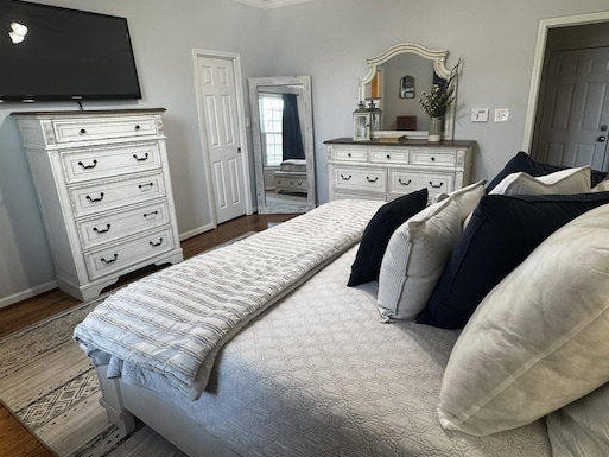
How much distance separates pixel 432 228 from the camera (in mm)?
1139

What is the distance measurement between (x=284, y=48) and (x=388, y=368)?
14.4 feet

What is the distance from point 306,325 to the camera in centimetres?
121

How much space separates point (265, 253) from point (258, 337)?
2.02 feet

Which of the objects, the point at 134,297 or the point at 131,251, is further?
the point at 131,251

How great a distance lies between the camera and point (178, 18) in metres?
3.51

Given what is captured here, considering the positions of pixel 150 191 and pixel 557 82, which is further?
pixel 557 82

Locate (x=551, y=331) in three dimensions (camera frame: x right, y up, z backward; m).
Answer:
(0.47, -0.20, -0.68)

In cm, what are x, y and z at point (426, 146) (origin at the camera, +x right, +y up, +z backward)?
(118, 79, -338)

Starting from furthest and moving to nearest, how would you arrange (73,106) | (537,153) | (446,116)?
(537,153)
(446,116)
(73,106)

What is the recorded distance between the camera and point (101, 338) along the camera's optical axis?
4.35 ft

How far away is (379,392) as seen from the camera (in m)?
0.93

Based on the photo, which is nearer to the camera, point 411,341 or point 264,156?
point 411,341

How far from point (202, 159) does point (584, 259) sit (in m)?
3.85

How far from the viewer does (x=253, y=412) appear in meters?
1.06

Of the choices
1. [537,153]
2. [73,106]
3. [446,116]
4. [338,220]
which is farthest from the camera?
[537,153]

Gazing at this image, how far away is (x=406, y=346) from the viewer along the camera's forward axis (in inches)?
43.1

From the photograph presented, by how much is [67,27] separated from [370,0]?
112 inches

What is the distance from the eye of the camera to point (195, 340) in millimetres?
1129

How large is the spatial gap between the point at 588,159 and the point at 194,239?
4660mm

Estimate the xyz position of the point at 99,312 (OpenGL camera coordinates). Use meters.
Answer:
(-0.78, -0.32, -1.40)

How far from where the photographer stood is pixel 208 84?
3959mm

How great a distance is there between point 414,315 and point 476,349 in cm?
41
